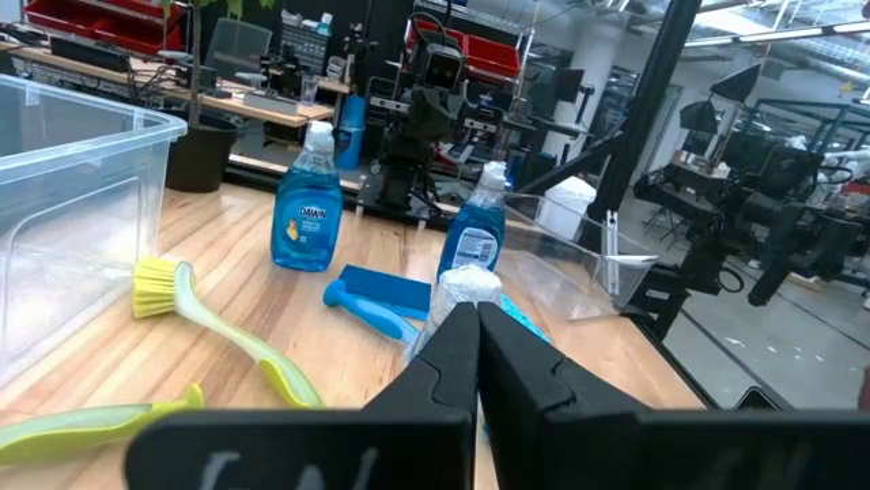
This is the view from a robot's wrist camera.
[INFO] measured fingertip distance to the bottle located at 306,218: 41.1cm.
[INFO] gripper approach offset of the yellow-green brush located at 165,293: 22.9cm.
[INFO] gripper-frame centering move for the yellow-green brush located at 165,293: Left 23.6cm / down 10.2cm.
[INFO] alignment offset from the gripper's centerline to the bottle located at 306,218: Left 15.7cm / down 7.9cm.
